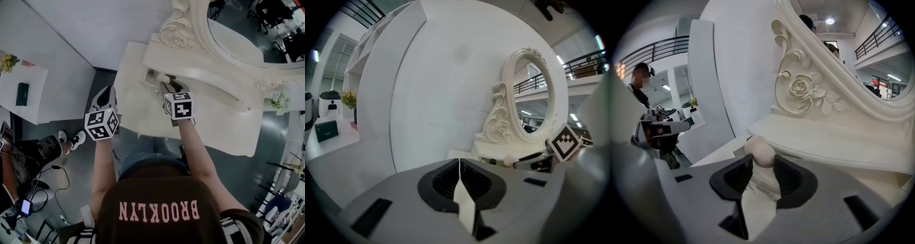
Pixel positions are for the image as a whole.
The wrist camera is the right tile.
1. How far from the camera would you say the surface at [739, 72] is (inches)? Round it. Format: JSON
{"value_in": 15}
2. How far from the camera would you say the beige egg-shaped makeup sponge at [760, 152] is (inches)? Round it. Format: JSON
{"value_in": 4}
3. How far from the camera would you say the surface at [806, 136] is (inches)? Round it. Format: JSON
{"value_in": 6}
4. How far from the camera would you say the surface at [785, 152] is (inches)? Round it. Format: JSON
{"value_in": 5}
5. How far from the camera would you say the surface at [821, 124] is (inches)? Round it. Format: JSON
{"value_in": 7}
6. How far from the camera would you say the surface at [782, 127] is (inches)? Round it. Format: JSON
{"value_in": 7}
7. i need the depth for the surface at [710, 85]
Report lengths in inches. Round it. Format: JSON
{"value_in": 22}
